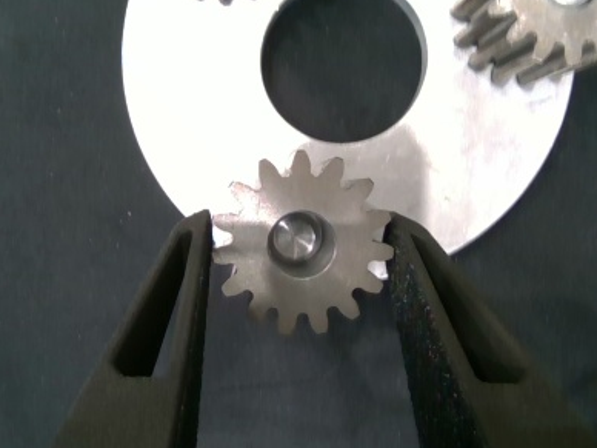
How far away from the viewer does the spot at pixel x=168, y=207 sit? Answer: 0.166 m
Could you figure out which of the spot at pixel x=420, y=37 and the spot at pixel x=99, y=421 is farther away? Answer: the spot at pixel x=420, y=37
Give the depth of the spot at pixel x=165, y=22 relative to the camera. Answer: 0.153 m
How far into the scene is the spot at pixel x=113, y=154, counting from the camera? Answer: 0.164 m
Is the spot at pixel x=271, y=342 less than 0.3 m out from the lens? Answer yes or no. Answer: yes
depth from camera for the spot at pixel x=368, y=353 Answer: 0.173 m
